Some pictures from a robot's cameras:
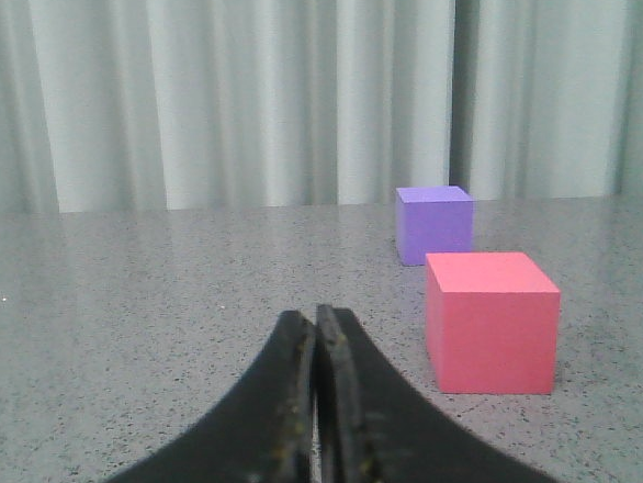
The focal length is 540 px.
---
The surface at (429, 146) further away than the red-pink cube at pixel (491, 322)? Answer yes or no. Yes.
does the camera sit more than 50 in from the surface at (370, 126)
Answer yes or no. No.
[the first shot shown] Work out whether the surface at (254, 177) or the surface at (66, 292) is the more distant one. surface at (254, 177)
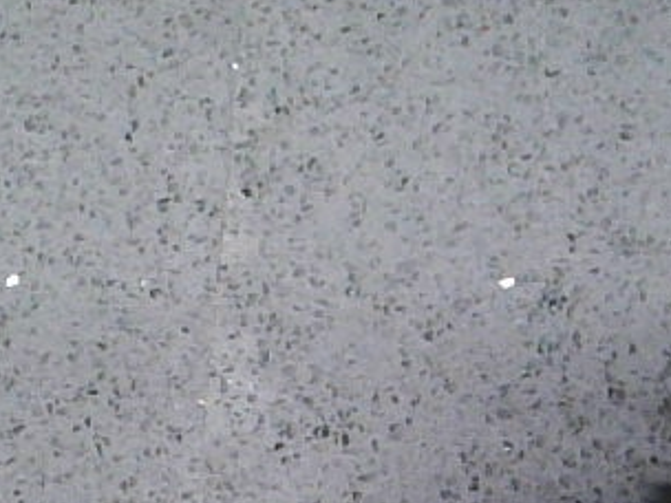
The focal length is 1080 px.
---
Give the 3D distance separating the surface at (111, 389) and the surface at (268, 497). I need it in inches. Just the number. 1.9
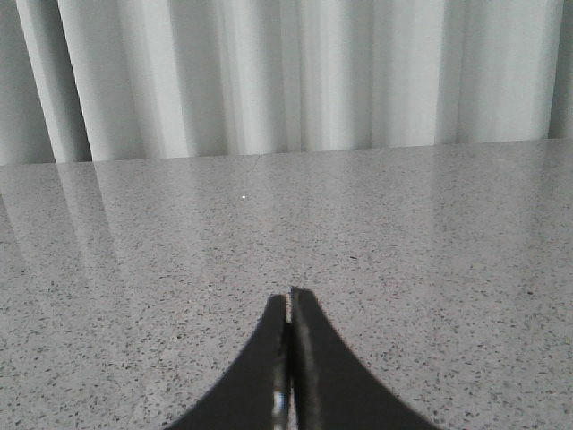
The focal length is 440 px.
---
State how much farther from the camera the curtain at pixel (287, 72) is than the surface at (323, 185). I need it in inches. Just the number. 5.5
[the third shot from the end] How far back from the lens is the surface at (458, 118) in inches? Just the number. 28.1
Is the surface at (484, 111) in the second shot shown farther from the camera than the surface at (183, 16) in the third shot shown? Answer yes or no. No.
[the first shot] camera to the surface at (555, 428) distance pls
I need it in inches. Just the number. 10.7
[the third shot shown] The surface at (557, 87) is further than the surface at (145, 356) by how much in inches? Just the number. 15.8
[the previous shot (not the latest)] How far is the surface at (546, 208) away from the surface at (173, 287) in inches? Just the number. 3.7
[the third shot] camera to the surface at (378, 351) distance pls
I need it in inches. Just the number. 10.1
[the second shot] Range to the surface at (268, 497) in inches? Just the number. 10.0
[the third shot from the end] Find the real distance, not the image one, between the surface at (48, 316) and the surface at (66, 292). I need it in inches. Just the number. 1.9
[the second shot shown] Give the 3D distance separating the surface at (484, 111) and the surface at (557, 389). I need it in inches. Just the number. 2.9
